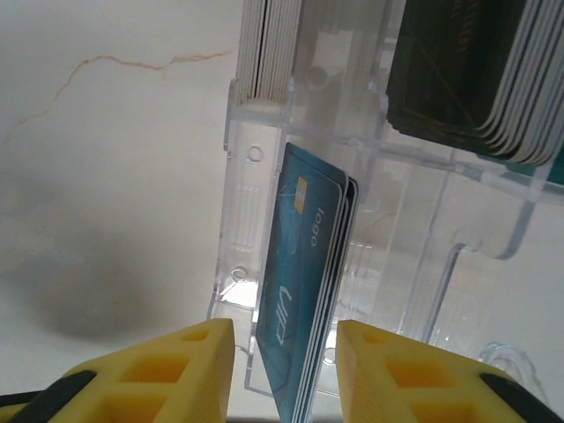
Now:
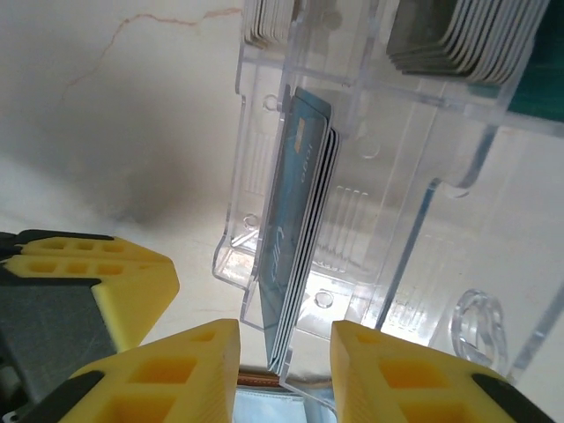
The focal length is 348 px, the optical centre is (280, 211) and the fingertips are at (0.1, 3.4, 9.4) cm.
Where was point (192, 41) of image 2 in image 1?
[159, 87]
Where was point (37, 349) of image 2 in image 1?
out of view
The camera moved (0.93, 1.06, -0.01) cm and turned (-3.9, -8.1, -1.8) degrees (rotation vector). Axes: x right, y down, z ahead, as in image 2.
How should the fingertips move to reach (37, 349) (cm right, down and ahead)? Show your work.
Same point in image 1: out of view, so can't triangulate
Depth by eye ≈ 12.3 cm
Right of the camera = (x − centre x) × depth ÷ focal length = (37 − 280) × 12.3 ÷ 348 = -8.6 cm
Down from the camera = (y − centre y) × depth ÷ focal length = (349 − 211) × 12.3 ÷ 348 = 4.9 cm
From the fingertips = (right, down, depth) − fingertips = (-8.6, 4.9, 12.3) − (0.1, 3.4, 9.4) = (-8.7, 1.5, 2.9) cm
If I closed now, would that point be between the fingertips? no
